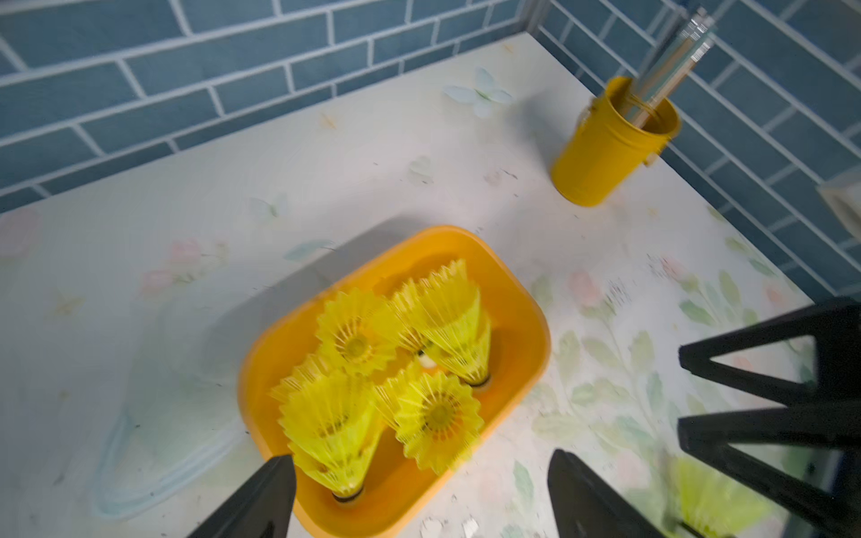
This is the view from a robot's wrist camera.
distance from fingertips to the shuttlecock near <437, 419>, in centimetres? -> 15.6
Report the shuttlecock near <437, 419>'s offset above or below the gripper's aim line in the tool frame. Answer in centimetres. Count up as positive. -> -11.0
